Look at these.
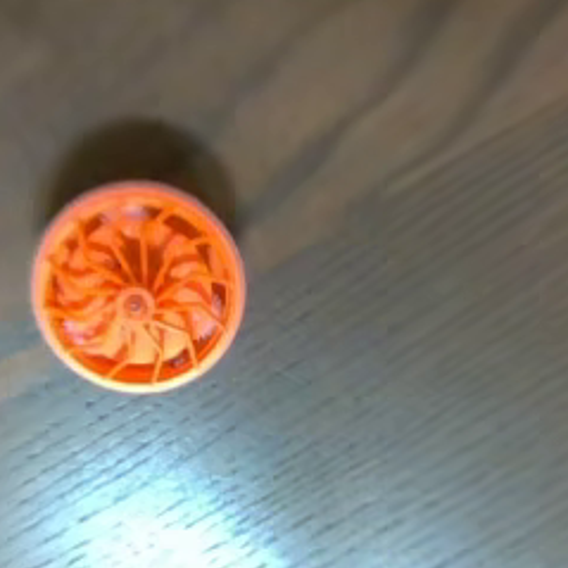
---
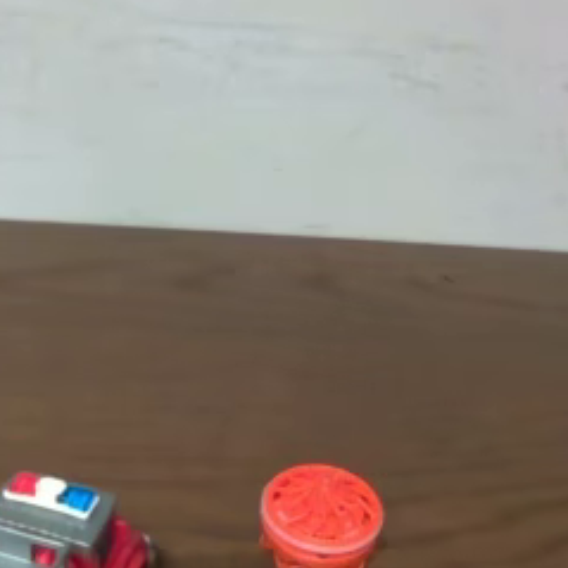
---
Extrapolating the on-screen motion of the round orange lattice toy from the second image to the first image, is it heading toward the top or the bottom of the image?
the top
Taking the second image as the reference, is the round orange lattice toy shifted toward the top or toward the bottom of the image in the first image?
toward the top
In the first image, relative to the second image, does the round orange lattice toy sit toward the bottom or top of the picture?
top
